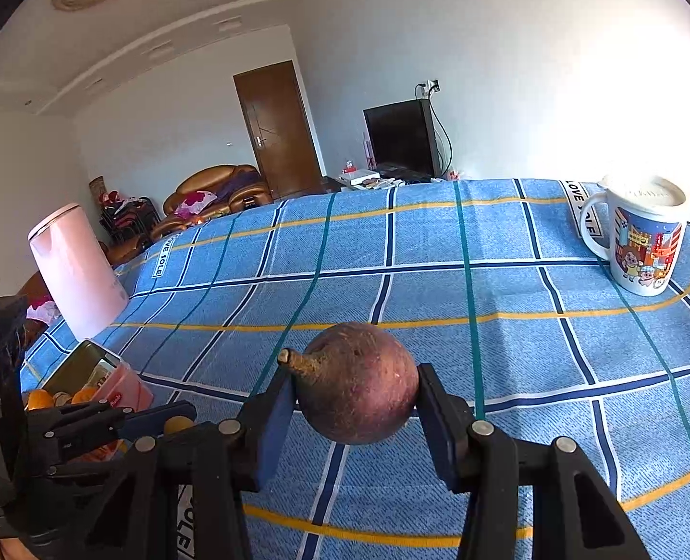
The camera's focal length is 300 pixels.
Between the spot at pixel (x=119, y=152) and the round purple-brown fruit seen at (x=359, y=383), the nearer to the camera turns out to be the round purple-brown fruit seen at (x=359, y=383).
The camera depth at the spot at pixel (x=214, y=95) is 3271 millimeters.
The spot at pixel (x=299, y=238) appears at a camera distance of 353 millimeters.
The real-world distance between the spot at pixel (x=137, y=386) and the round purple-brown fruit seen at (x=359, y=383) is approximately 225 millimeters.
Of the spot at pixel (x=591, y=351) and the spot at pixel (x=321, y=268), the camera is farther from the spot at pixel (x=321, y=268).
